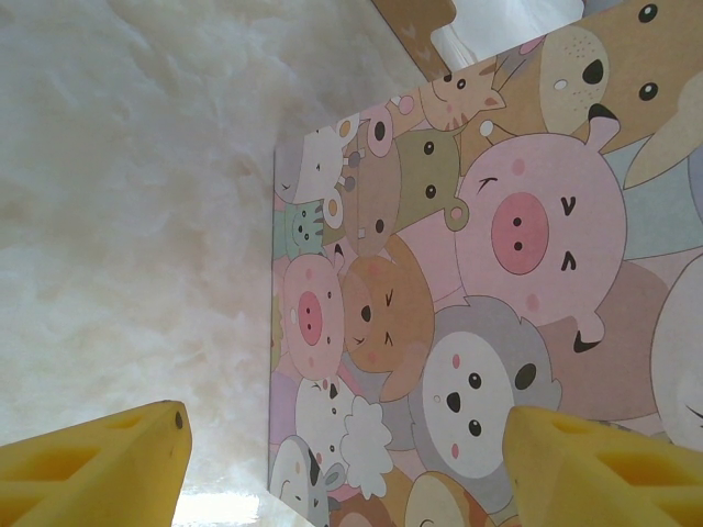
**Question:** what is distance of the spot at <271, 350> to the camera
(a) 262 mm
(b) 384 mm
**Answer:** (a)

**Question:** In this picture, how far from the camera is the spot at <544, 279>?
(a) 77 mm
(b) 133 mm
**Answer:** (b)

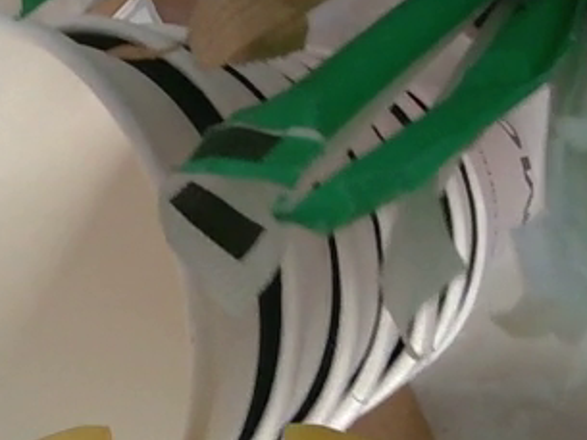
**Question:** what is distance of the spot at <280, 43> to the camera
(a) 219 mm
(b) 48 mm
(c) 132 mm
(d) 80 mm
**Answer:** (d)

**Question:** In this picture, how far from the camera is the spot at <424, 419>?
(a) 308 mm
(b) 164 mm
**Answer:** (a)

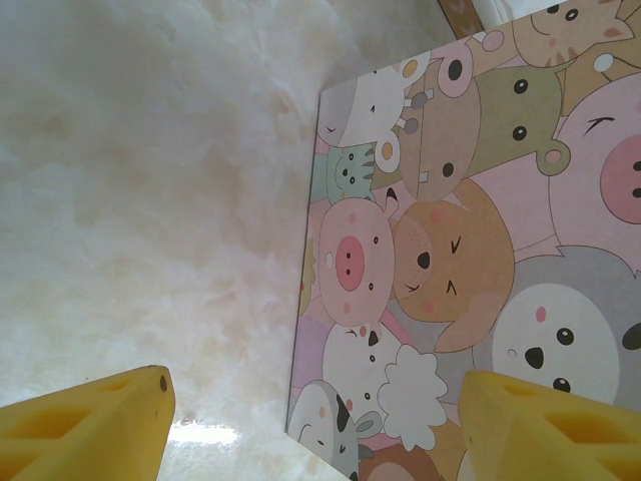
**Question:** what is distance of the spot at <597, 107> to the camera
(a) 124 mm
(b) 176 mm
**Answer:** (a)

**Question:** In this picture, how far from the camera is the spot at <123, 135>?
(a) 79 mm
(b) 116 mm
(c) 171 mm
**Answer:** (c)

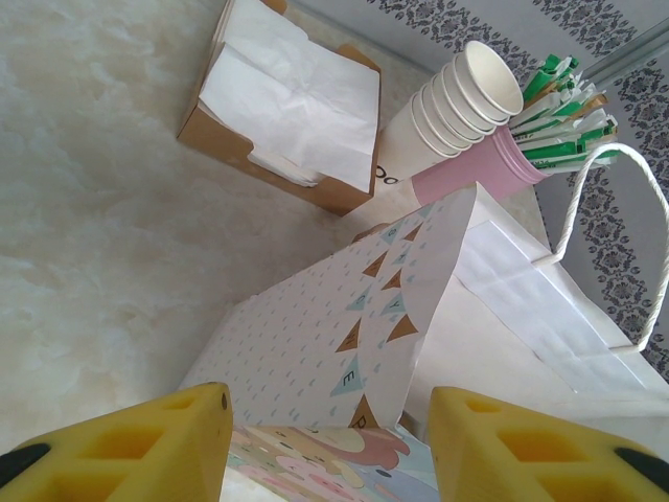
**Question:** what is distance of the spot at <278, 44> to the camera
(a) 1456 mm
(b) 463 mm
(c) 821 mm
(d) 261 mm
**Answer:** (b)

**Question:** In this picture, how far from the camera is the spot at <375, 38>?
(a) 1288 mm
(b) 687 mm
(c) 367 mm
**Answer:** (b)

